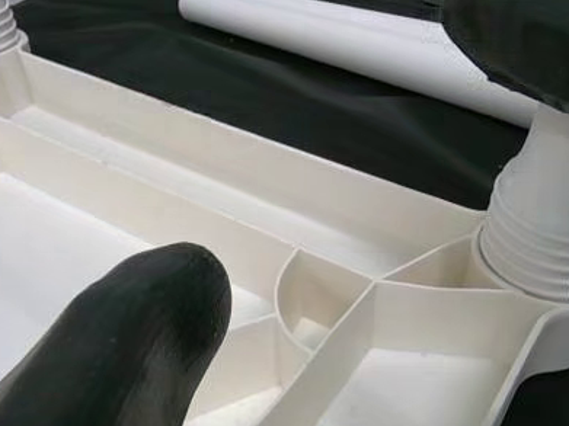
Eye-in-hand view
depth from camera for the point at column 63, row 343
I need it in centimeters. Number only.
=> 7.0
For this image, determine the depth of the point at column 412, row 359. I need it in centimeters. Number only.
=> 21.9
I'd like the distance from the camera to the point at column 338, row 418. I need it in centimeters. Number only.
=> 20.4
What's the camera's distance to the point at column 120, row 93? I need it in centimeters. Number only.
=> 34.2
The point at column 339, row 185 — depth? I need it in centimeters. Number only.
=> 27.5
